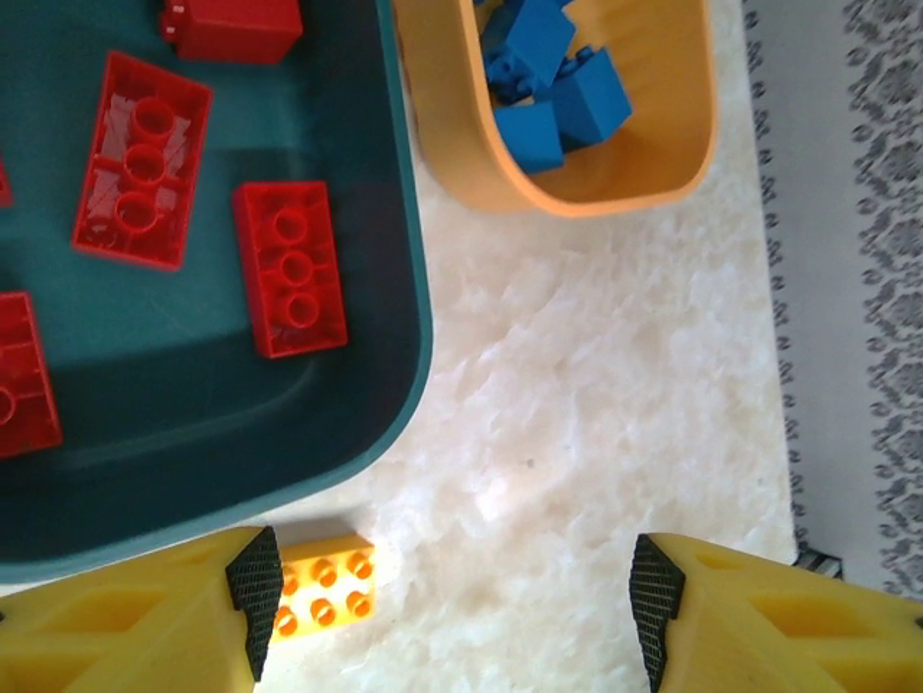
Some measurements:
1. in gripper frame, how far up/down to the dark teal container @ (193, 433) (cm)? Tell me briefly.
Move the gripper 5.1 cm down.
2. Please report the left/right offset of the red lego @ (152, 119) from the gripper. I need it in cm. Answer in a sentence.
Lining my fingers up with the red lego @ (152, 119) takes a sideways move of 10.2 cm to the left.
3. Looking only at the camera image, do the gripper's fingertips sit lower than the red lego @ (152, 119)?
Yes.
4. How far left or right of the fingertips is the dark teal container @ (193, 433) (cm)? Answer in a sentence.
I need to move sideways to line up with the dark teal container @ (193, 433), and the move is 10.0 cm to the left.
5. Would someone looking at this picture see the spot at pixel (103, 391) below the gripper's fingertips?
No.
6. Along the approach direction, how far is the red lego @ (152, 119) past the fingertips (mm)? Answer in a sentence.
Moving straight along its axis, the tool tip reaches the level of the red lego @ (152, 119) after 133 mm.
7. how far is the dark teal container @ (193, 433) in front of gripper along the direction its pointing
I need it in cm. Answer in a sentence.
Along the gripper's pointing direction, the dark teal container @ (193, 433) lies ahead of the fingertips by 11.0 cm.
